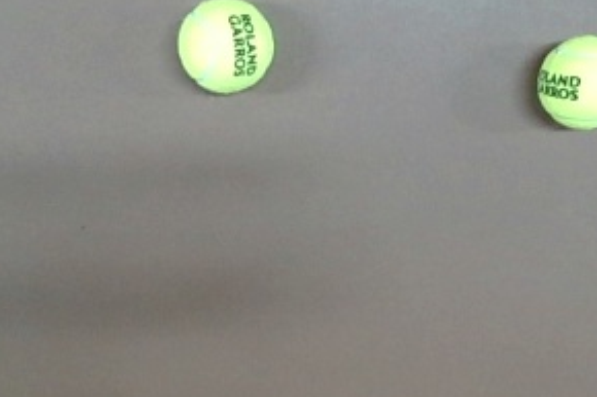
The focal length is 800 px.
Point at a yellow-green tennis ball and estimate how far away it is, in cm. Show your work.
Position in the image: (225, 40)
Opposite edges: (180, 46), (272, 46)
Apparent span = 272 - 180 = 92 px
True span ≈ 6.6 cm
Depth = focal length * true span / apparent span = 800 * 6.6 / 92 = 57.4 cm
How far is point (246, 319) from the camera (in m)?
0.662
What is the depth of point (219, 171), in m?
0.635
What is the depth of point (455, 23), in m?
0.609
